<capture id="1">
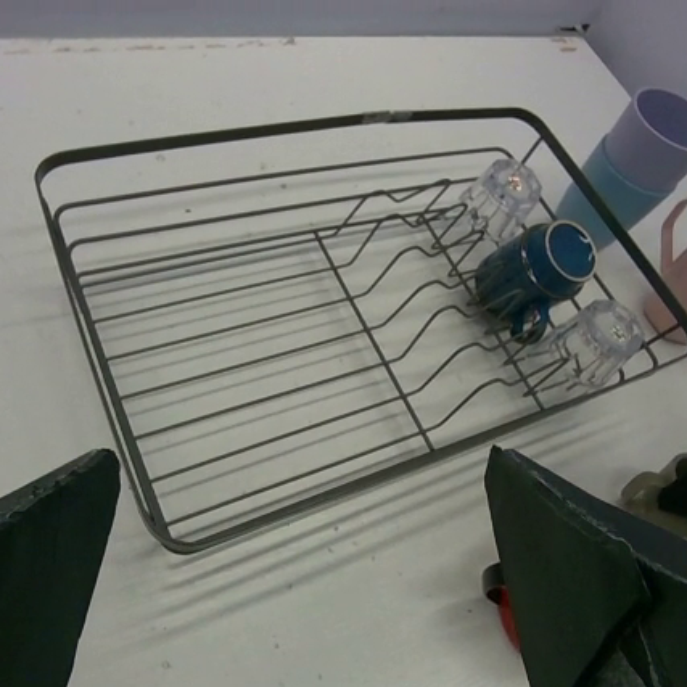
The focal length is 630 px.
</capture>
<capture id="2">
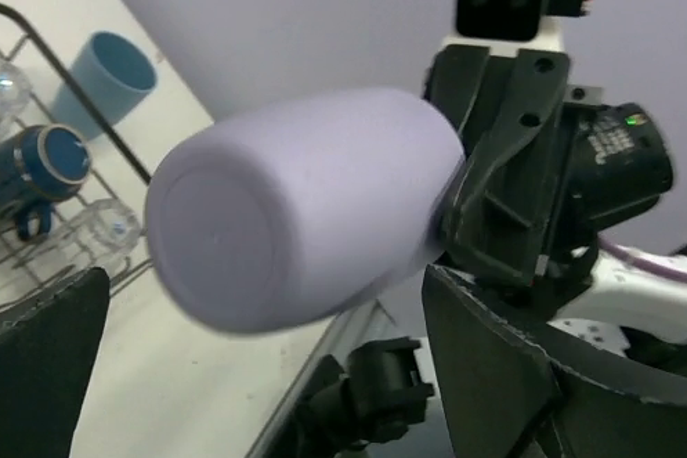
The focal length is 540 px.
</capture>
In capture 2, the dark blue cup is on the left.
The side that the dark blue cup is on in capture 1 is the right.
